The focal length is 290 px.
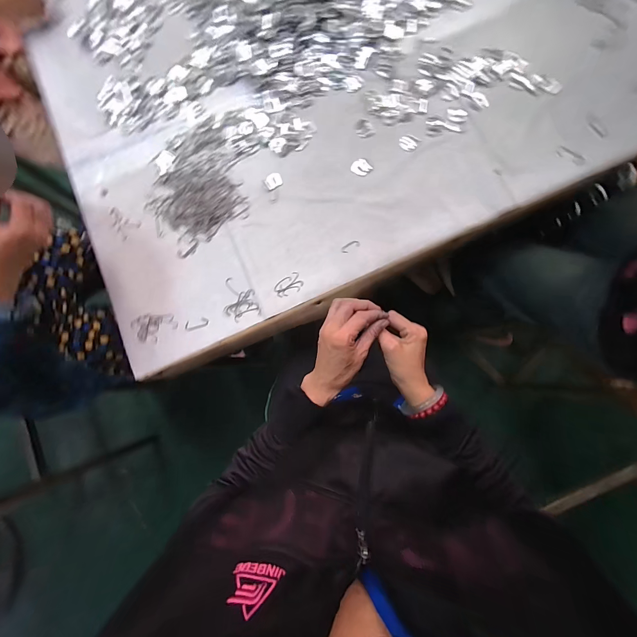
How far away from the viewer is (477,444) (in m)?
0.366

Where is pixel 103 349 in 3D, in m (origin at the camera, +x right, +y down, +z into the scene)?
(-0.480, 0.068, 0.644)

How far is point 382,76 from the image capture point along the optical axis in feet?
1.889

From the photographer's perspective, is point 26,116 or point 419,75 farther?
point 26,116

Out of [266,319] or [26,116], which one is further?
[26,116]

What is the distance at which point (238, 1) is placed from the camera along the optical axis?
58.5cm

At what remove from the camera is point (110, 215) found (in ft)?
1.870

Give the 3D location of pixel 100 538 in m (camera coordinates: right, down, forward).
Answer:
(-1.071, 1.083, 1.419)

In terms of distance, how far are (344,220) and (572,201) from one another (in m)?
0.480

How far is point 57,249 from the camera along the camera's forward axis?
0.670 meters

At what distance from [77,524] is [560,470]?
7.170ft

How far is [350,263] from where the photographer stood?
523 millimetres

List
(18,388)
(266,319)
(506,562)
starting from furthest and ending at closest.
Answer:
(18,388), (266,319), (506,562)

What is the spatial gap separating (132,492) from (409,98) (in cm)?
185.7

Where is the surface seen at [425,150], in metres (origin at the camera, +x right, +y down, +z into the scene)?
(0.199, -0.311, 0.536)

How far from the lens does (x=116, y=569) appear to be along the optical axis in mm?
1439

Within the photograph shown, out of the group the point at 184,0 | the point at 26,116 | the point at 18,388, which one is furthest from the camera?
the point at 26,116

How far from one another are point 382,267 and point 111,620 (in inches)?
87.27

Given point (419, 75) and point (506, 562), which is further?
point (419, 75)

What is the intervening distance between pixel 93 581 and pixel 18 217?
1.922 metres

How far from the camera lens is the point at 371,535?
0.787 feet

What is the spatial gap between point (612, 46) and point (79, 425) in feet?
6.506

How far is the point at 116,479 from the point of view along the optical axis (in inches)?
53.51
